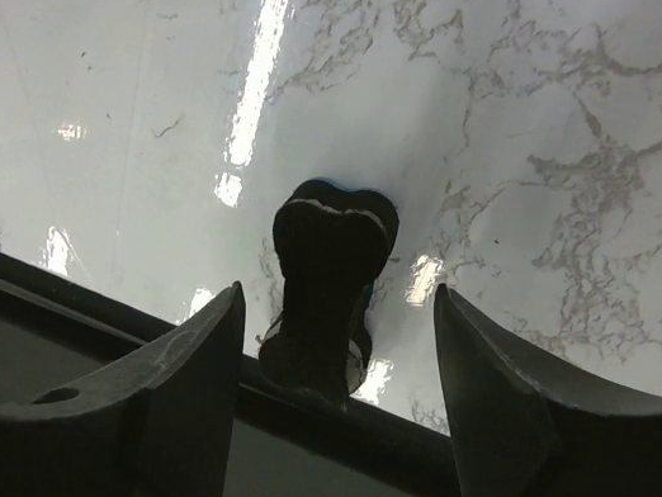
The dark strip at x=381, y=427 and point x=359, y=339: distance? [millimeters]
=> 49 mm.
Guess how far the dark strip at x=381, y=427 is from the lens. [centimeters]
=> 20.6 cm.
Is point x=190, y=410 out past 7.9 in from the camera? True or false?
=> False.
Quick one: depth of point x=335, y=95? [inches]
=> 6.0 in.
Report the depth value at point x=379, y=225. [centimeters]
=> 14.8 cm.
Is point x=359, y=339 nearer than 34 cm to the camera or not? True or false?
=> True.
